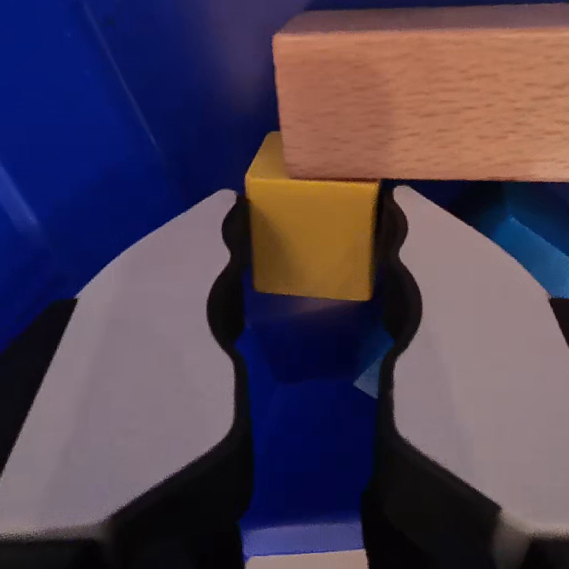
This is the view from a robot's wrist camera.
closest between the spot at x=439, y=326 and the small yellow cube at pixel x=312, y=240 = spot at x=439, y=326
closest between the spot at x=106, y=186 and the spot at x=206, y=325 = spot at x=206, y=325
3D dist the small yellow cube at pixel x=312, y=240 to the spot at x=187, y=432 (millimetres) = 64
